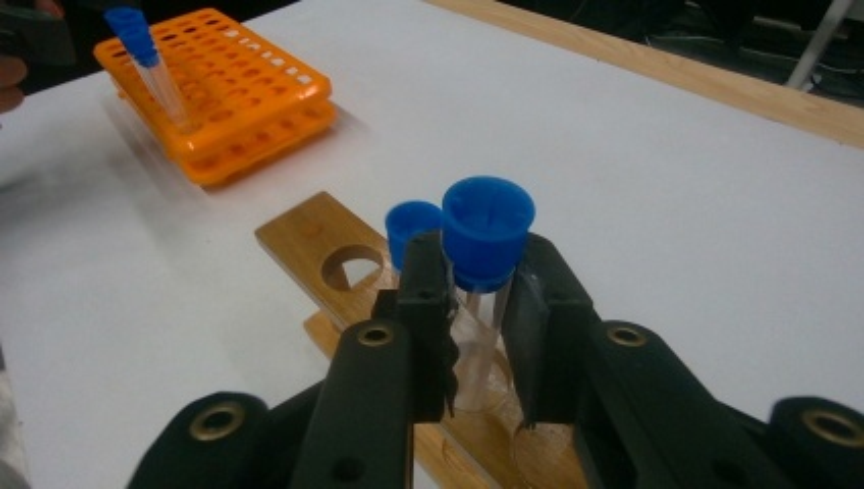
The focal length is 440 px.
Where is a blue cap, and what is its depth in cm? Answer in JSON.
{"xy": [488, 219], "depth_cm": 7.4}
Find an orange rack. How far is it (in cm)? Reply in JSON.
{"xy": [253, 92], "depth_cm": 33.6}
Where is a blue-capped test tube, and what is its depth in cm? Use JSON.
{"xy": [157, 74], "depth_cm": 27.5}
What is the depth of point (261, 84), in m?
0.349
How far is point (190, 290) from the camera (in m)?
0.270
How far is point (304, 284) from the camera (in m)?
0.159
